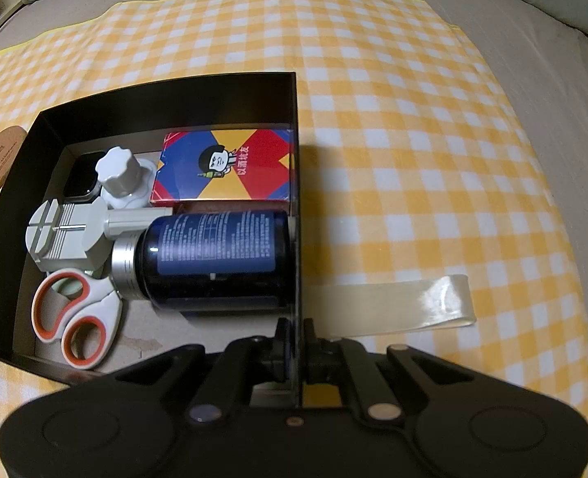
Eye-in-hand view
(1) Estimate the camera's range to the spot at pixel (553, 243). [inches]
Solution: 7.9 inches.
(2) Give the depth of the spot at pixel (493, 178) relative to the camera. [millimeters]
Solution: 224 millimeters.
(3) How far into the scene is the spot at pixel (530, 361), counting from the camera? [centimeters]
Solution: I'd estimate 16.5 centimeters.
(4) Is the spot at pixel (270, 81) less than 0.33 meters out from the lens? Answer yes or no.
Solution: yes
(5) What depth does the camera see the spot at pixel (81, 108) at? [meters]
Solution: About 0.166 meters from the camera.
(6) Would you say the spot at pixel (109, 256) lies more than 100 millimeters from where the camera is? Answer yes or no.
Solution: yes
